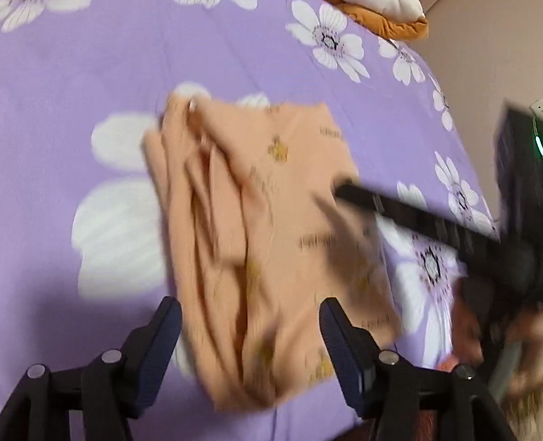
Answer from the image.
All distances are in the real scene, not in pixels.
- What is the direct line distance between the spot at 465,314 and the spot at 269,259? Tell me briefly.
- ~13.9 centimeters
- What is the direct line distance between the spot at 213,238 and the spot at 111,69? Tell me briefly.
- ~20.7 centimeters
- What is the direct line distance between the spot at 151,83 and the spot at 241,115? Tell me briefly.
- ~10.5 centimeters
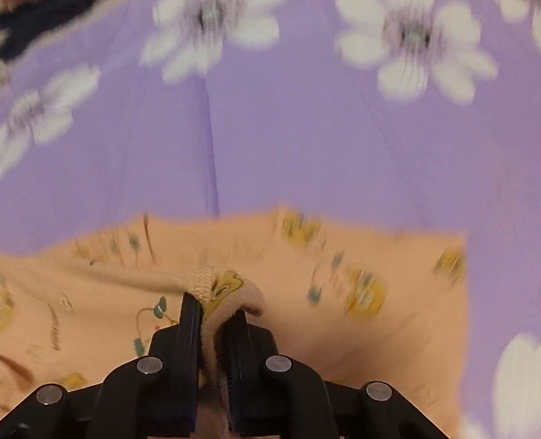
- What is the direct line distance between the spot at 384,290 and the spot at 272,134? Tell me briefly.
- ~17.3 centimeters
- What is the direct line distance between the spot at 143,199 and the spot at 165,346? Tell me briefly.
- ~21.6 centimeters
- What is the direct line distance between the spot at 73,252 and the spot at 173,204? Tell me briefly.
- ~9.7 centimeters
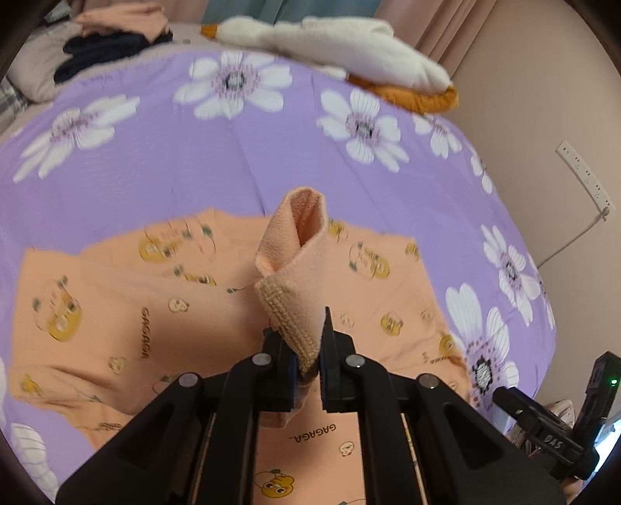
- What is the direct line distance between the spot at 166,184 and the spot at 366,86? Tell me briefly.
- ~61.0 centimeters
- What is the direct line distance between the spot at 292,306 and the spot at 409,393? Tell me briefly.
- ~4.9 centimeters
- What is the direct line distance between the spot at 199,384 and the spot at 344,66? Tell me briefly.
- ~71.0 centimeters
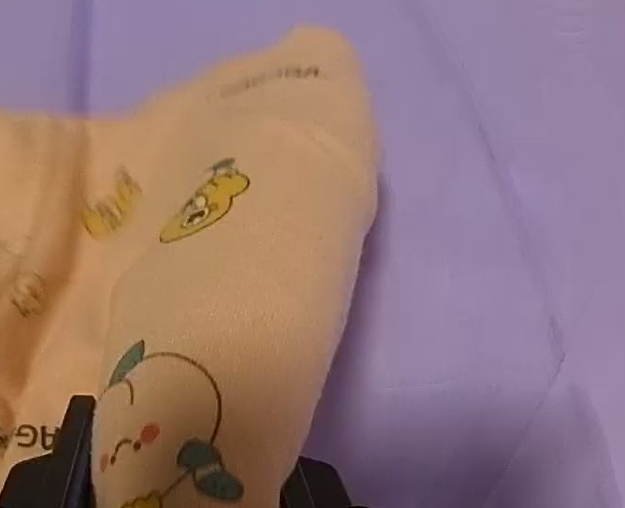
- What is the direct line distance between the spot at 382,270 and the spot at 378,116? Tell me briefly.
- ~6.8 centimeters
- What is the direct line distance between the spot at 103,100 and the spot at 319,179? Tell me briefly.
- ~16.2 centimeters
- What is the direct line distance between the spot at 63,34 and the spot at 315,303? Tell me briefly.
- ~26.3 centimeters
